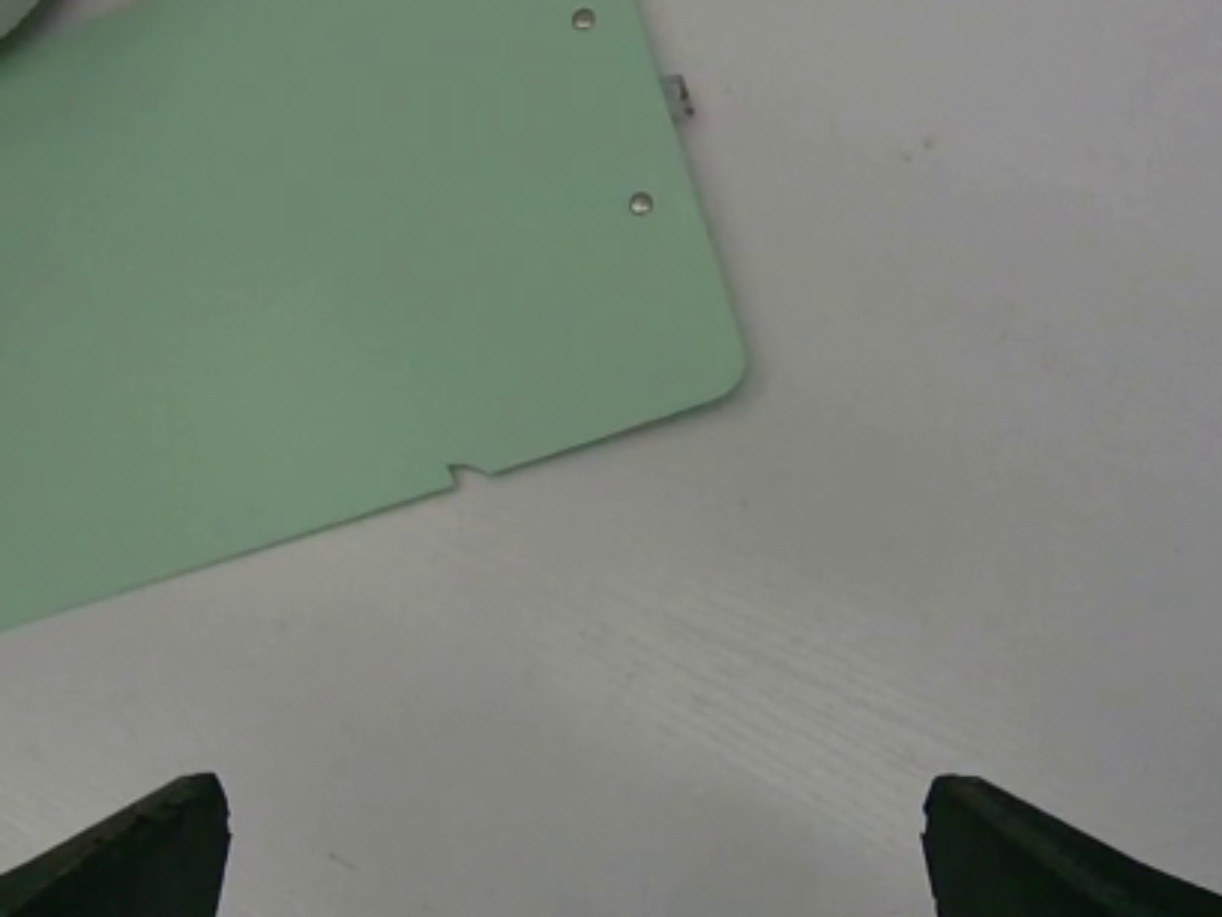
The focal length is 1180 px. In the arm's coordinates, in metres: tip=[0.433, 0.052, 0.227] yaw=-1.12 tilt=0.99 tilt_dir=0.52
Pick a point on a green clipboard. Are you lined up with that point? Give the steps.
Green clipboard: pixel (274, 313)
Going straight down, the gripper lands at: (661, 800)
Offset right in the picture ≈ -0.134 m
Offset up in the picture ≈ 0.173 m
Picture right, in the arm's axes = (cos(yaw), sin(yaw)) = (cos(-1.12), sin(-1.12)) = (0.436, -0.900)
Picture up, in the arm's axes = (-sin(yaw), cos(yaw)) = (0.900, 0.436)
Move = offset right × picture right + offset up × picture up = -0.134 × (0.436, -0.900) + 0.173 × (0.900, 0.436) = (0.097, 0.196) m
Target = tip + move = (0.433, 0.052) + (0.097, 0.196) = (0.530, 0.248) m
Length of the move = √(0.097² + 0.196²) = 0.219 m
Lined up (within 0.02 m)? 0.219 ≥ 0.02, so no
